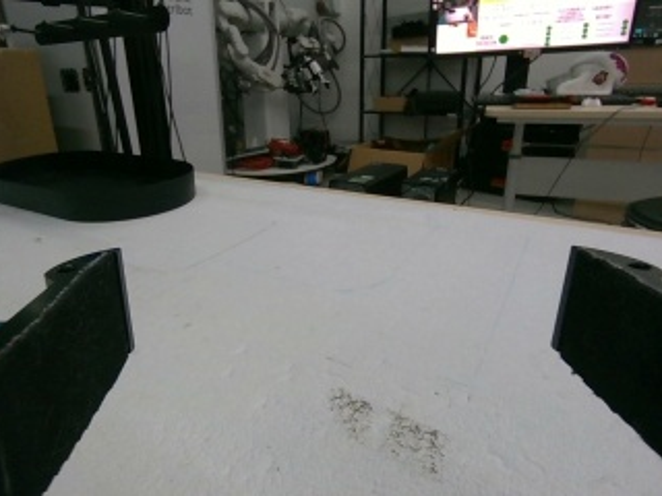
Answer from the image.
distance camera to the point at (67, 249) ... 35 cm
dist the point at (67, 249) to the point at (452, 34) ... 163 cm
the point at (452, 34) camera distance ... 164 cm
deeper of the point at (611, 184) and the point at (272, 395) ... the point at (611, 184)
